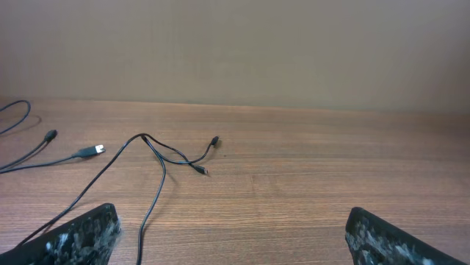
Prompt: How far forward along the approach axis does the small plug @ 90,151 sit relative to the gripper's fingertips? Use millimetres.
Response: The approach depth from the fingertips to the small plug @ 90,151 is about 276 mm.

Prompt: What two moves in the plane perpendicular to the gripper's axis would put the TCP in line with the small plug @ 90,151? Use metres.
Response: The alignment correction needed for the small plug @ 90,151 in the tool frame is 0.246 m to the left and 0.132 m down.

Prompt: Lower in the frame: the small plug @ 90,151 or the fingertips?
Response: In the frame, the fingertips appear lower than the small plug @ 90,151.

